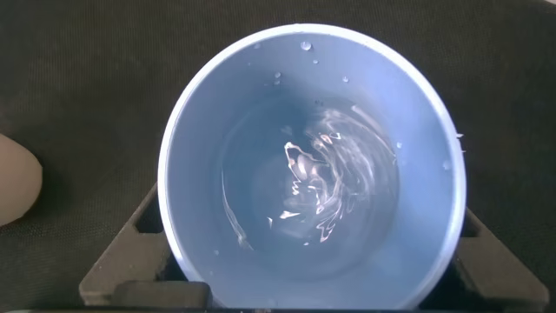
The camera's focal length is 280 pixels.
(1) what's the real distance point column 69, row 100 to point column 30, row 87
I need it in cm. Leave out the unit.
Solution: 3.4
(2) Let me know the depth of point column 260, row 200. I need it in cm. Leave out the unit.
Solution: 12.0
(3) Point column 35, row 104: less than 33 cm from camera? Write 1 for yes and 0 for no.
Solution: 1
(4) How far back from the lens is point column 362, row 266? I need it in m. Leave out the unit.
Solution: 0.098
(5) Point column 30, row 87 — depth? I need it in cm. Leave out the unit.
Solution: 20.3
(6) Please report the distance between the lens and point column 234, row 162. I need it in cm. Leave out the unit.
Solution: 11.4
